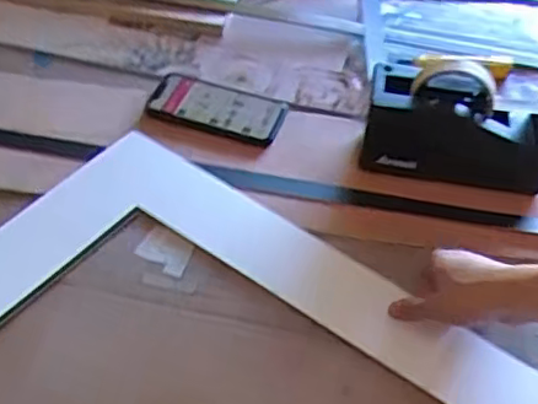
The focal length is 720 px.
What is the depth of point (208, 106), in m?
0.816
